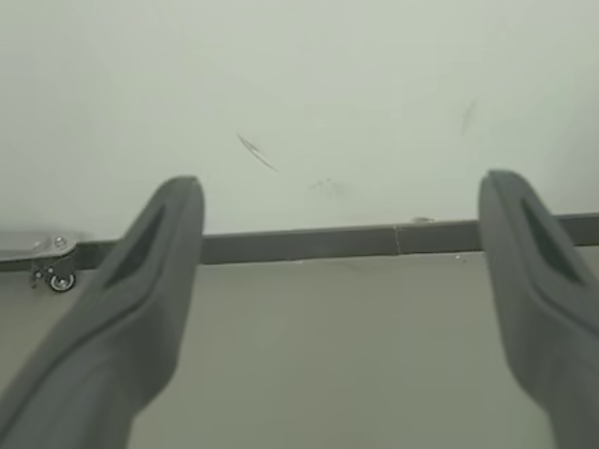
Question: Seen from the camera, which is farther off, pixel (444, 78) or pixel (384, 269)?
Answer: pixel (384, 269)

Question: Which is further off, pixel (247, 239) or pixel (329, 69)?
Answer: pixel (247, 239)

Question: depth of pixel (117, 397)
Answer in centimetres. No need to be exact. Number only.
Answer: 8

